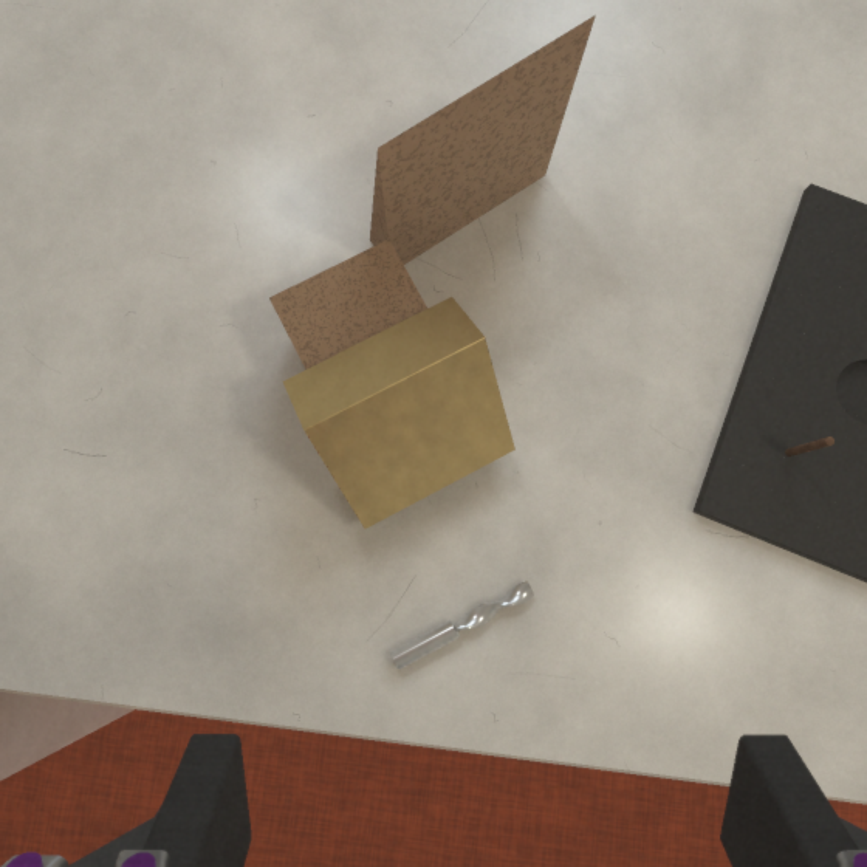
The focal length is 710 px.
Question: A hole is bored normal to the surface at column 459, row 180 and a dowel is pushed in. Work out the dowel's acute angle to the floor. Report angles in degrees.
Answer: 0°.

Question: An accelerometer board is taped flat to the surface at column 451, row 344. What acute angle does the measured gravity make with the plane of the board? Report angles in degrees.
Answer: 58°.

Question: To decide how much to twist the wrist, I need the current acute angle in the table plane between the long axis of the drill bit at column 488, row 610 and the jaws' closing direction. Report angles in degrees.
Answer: 27°.

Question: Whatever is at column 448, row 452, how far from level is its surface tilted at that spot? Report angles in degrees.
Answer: 57°.

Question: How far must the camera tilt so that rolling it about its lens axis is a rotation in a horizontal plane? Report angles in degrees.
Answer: 10°.

